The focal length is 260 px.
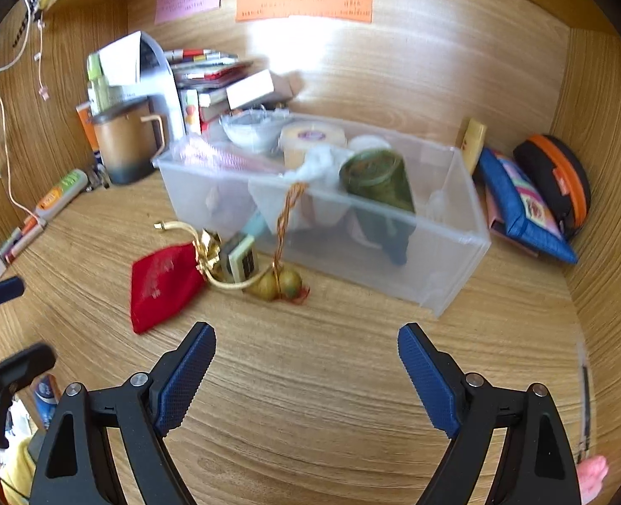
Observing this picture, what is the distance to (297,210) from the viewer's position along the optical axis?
165 mm

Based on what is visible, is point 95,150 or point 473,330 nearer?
point 473,330

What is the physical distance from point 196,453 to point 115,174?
362 millimetres

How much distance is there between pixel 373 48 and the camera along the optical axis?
0.904 feet

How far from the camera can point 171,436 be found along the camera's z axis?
0.346 ft

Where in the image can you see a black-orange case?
(560, 182)

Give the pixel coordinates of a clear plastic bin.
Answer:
[443,270]

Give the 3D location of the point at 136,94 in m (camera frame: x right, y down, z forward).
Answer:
(-0.263, -0.243, 0.271)

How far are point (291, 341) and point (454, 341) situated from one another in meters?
0.120

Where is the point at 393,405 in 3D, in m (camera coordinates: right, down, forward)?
(0.050, 0.092, 0.130)

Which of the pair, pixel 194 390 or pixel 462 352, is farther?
pixel 462 352

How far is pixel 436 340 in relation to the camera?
16.3 centimetres

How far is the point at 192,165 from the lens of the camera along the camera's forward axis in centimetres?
17.3

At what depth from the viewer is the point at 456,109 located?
0.300 m

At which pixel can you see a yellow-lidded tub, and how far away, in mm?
[310,140], 235 mm

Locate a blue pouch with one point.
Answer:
[526, 207]

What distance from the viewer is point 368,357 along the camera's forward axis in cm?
15.4

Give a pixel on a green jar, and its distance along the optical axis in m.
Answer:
(376, 178), 0.135 m

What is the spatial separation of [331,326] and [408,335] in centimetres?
7.7

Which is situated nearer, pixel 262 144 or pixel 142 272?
pixel 142 272

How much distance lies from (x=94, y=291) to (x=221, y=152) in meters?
0.169

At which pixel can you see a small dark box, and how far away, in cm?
(241, 259), 17.2 cm

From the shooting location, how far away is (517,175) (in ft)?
0.777
